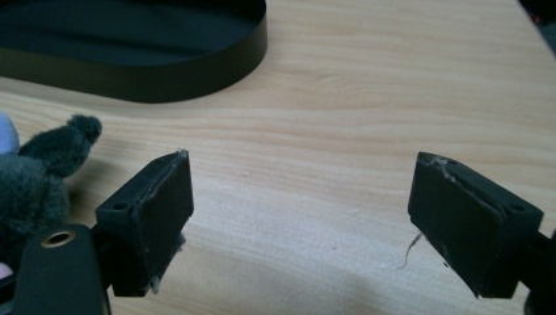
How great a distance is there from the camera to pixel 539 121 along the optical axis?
18.1 cm

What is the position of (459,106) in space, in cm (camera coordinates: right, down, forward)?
(12.2, -3.4, 19.0)

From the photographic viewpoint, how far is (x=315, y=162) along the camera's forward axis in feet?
0.530

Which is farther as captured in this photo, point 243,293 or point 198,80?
point 198,80

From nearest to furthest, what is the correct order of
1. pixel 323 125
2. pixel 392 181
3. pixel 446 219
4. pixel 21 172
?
1. pixel 446 219
2. pixel 21 172
3. pixel 392 181
4. pixel 323 125

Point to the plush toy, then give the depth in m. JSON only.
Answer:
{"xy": [39, 177], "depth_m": 0.110}

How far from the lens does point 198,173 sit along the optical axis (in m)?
0.157

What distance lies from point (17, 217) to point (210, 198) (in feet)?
0.242

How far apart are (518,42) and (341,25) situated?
151mm

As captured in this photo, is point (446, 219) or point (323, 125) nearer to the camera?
point (446, 219)

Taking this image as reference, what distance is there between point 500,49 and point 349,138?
0.577 ft

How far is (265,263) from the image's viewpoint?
0.125 meters

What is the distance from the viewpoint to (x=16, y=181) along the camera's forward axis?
0.102 m

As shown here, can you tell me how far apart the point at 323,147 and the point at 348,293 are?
0.080 meters

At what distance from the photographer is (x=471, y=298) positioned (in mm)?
116

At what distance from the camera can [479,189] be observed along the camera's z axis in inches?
2.72

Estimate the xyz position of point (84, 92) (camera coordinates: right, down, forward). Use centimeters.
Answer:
(-13.7, -4.6, 20.2)

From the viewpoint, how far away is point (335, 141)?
17.2 cm
